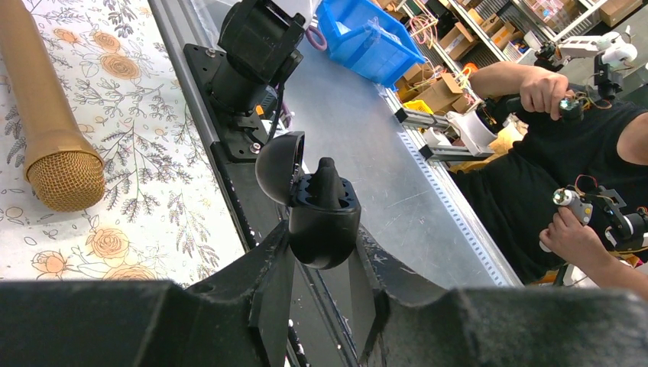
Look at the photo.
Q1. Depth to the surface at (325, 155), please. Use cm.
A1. Estimated at 51.8 centimetres.

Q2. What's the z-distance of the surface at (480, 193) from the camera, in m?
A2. Close to 1.021 metres.

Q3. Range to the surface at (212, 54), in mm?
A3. Approximately 467 millimetres.

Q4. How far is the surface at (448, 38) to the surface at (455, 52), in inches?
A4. Just about 7.1 inches.

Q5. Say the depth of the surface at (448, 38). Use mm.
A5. The surface at (448, 38) sits about 3727 millimetres away.

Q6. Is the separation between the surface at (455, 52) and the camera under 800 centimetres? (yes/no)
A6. yes

